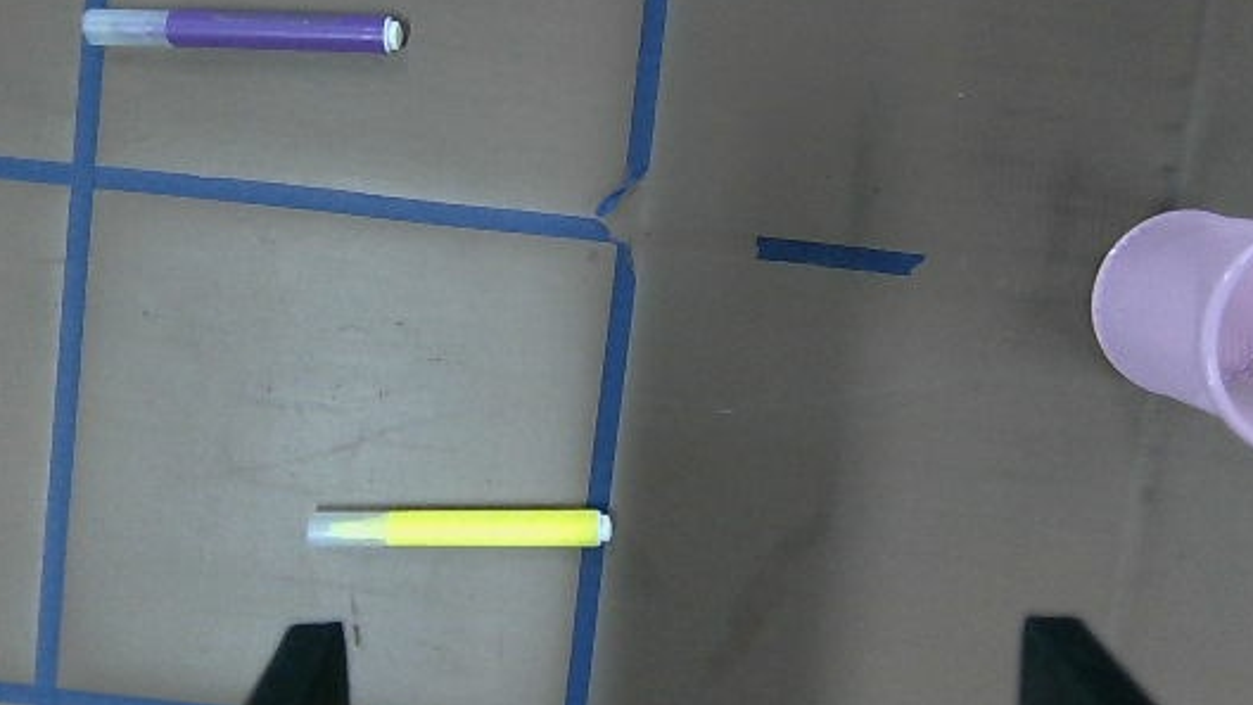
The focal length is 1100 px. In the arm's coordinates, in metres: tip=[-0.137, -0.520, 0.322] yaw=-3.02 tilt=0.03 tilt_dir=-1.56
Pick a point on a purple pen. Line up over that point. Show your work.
Purple pen: pixel (110, 29)
Spot straight below the gripper: (630, 311)
Error right in the image: about -0.220 m
Error up in the image: about 0.125 m
Image right, in the arm's axes = (cos(yaw), sin(yaw)) = (cos(-3.02), sin(-3.02)) = (-0.993, -0.121)
Image up, in the arm's axes = (-sin(yaw), cos(yaw)) = (0.121, -0.993)
Move = error right * image right + error up * image up = -0.220 * (-0.993, -0.121) + 0.125 * (0.121, -0.993) = (0.234, -0.098) m
Goal = tip + move = (-0.137, -0.520) + (0.234, -0.098) = (0.097, -0.618) m
Distance to move = sqrt(0.234^2 + (-0.098)^2) = 0.254 m
Lined up already (within 0.02 m)? 0.254 >= 0.02, so no
